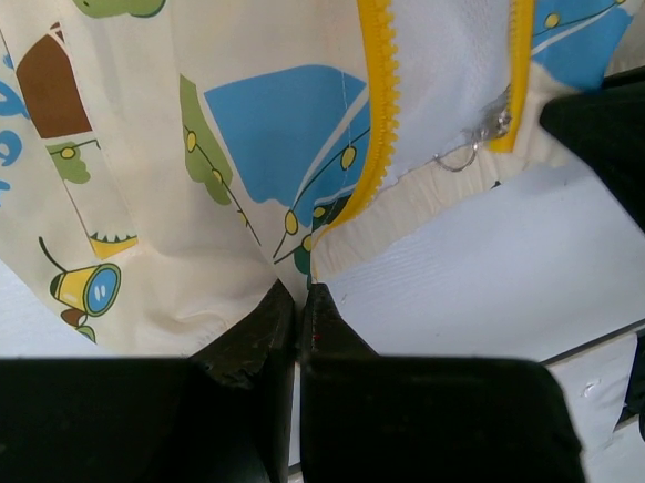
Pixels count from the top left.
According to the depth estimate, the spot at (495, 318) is 10.9 inches from the camera.
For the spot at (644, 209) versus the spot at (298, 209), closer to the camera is the spot at (298, 209).
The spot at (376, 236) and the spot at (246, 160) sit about 4.1 inches from each other.
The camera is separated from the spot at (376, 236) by 8.7 inches.
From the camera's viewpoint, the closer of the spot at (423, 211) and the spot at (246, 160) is the spot at (246, 160).
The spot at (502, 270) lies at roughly 10.4 inches from the camera.
